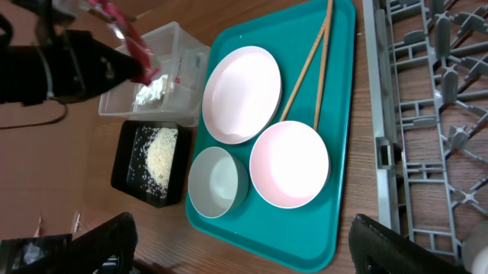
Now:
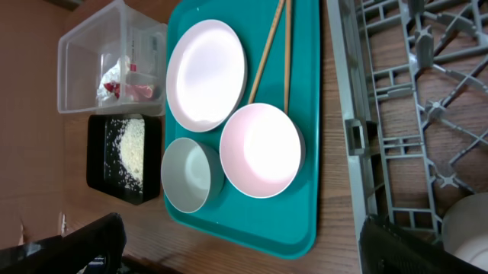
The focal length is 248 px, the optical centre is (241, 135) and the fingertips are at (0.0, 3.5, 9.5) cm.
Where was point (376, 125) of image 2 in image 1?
[400, 150]
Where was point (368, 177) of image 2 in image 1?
[393, 193]
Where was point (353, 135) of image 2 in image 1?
[381, 153]
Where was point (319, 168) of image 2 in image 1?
[342, 186]
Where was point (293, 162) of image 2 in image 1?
[319, 176]
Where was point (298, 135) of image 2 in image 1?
[326, 151]
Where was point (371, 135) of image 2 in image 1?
[396, 159]
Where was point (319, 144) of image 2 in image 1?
[344, 164]
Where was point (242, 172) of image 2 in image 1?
[268, 183]
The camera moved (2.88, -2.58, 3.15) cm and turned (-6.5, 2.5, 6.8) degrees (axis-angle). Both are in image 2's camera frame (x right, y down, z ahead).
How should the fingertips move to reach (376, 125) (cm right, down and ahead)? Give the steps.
In image 1: (400, 150)
Lens distortion: small
Without the rotation = (400, 150) rotated by (6.5, -2.5, -6.8) degrees = (385, 104)
Shift in y = 104 - 125 = -21 px
Pixels from centre = 104 - 135 = -31 px
Depth = (focal length · move down - pixels from centre · move ahead) / shift = (248 · (-2.58) - (-31) · 3.15) / (-21) = (-639.84 - (-97.65)) / (-21) = -542.19 / (-21) = 25.8 cm
Right of the camera = (x - centre x) · depth / focal length = (376 - 241) · 25.8 / 248 = 14.0 cm
Down from the camera = (y - centre y) · depth / focal length = (125 - 135) · 25.8 / 248 = -1.0 cm
From the fingertips = (right, down, depth) - fingertips = (14.0, -1.0, 25.8) - (0.0, 3.5, 9.5) = (14.0, -4.5, 16.3) cm
Is that point where the fingertips would close? no
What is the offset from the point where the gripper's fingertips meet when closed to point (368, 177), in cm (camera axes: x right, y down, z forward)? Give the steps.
In image 1: (393, 193)
Lens distortion: small
Without the rotation = (393, 193) rotated by (6.5, -2.5, -6.8) degrees = (380, 146)
Shift in y = 146 - 177 = -31 px
Pixels from centre = 146 - 135 = 11 px
Depth = (focal length · move down - pixels from centre · move ahead) / shift = (248 · (-2.58) - 11 · 3.15) / (-31) = (-639.84 - 34.65) / (-31) = -674.49 / (-31) = 21.8 cm
Right of the camera = (x - centre x) · depth / focal length = (368 - 241) · 21.8 / 248 = 11.2 cm
Down from the camera = (y - centre y) · depth / focal length = (177 - 135) · 21.8 / 248 = 3.7 cm
From the fingertips = (right, down, depth) - fingertips = (11.2, 3.7, 21.8) - (0.0, 3.5, 9.5) = (11.2, 0.2, 12.3) cm
Is that point where the fingertips would close? no
